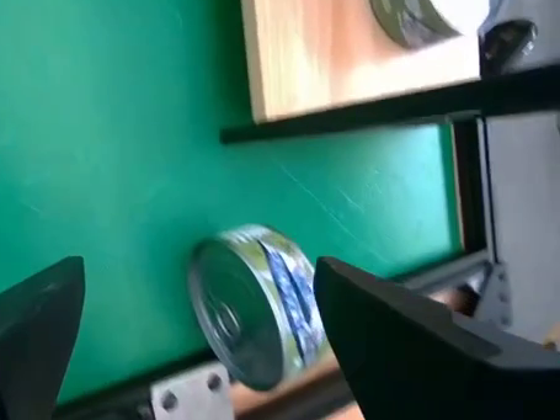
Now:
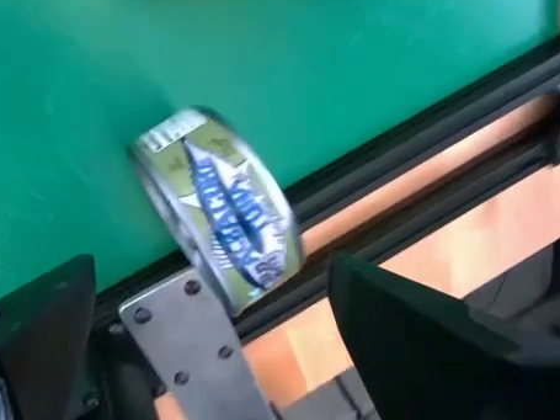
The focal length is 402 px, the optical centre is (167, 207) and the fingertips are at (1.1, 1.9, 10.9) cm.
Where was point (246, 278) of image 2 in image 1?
[297, 345]
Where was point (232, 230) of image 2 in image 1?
[295, 303]
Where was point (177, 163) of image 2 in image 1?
[256, 251]
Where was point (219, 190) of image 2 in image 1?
[286, 272]
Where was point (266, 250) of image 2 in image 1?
[315, 325]
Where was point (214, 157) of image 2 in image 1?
[281, 252]
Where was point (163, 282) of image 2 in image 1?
[193, 373]
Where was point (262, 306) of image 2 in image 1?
[275, 413]
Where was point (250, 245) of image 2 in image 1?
[303, 316]
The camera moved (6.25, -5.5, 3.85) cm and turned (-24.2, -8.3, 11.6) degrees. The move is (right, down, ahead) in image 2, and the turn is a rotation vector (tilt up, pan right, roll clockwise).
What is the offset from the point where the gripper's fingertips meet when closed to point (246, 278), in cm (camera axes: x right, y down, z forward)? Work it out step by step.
In image 1: (297, 345)
Lens distortion: small
With the camera's turn undone = (297, 345) rotated by (24.2, 8.3, -11.6) degrees = (368, 138)
Shift in y = 138 - 278 = -140 px
Pixels from centre = 138 - 207 = -69 px
Depth = (focal length × move down - pixels from centre × move ahead) / shift = (402 × (-5.5) - (-69) × 3.85) / (-140) = (-2211 - (-265.65)) / (-140) = -1945.35 / (-140) = 13.9 cm
Right of the camera = (x - centre x) × depth / focal length = (246 - 167) × 13.9 / 402 = 2.7 cm
Down from the camera = (y - centre y) × depth / focal length = (278 - 207) × 13.9 / 402 = 2.5 cm
Offset = (right, down, depth) - fingertips = (2.7, 2.5, 13.9) - (1.1, 1.9, 10.9) = (1.6, 0.6, 3.0) cm
If I closed now, would that point be between the fingertips? no
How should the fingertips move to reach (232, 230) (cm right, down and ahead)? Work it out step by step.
In image 1: (295, 303)
Lens distortion: small
With the camera's turn undone = (295, 303) rotated by (24.2, 8.3, -11.6) degrees = (364, 96)
Shift in y = 96 - 230 = -134 px
Pixels from centre = 96 - 207 = -111 px
Depth = (focal length × move down - pixels from centre × move ahead) / shift = (402 × (-5.5) - (-111) × 3.85) / (-134) = (-2211 - (-427.35)) / (-134) = -1783.65 / (-134) = 13.3 cm
Right of the camera = (x - centre x) × depth / focal length = (232 - 167) × 13.3 / 402 = 2.2 cm
Down from the camera = (y - centre y) × depth / focal length = (230 - 207) × 13.3 / 402 = 0.8 cm
Offset = (right, down, depth) - fingertips = (2.2, 0.8, 13.3) - (1.1, 1.9, 10.9) = (1.1, -1.1, 2.4) cm
If I closed now, would that point be between the fingertips? no
